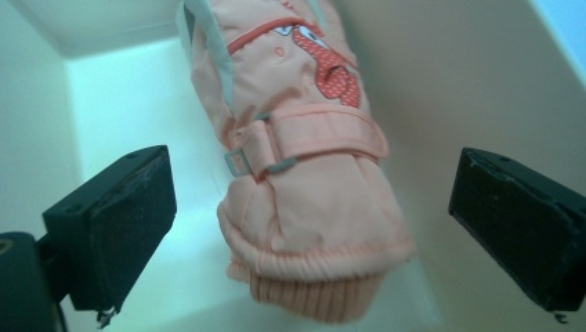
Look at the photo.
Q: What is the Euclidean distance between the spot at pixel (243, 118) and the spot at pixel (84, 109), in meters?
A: 0.16
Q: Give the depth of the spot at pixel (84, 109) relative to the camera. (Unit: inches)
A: 8
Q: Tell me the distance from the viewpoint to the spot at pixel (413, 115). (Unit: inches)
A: 7
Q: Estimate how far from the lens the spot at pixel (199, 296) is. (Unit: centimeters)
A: 18
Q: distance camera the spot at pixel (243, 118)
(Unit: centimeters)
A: 12
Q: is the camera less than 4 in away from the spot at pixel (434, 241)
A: No.
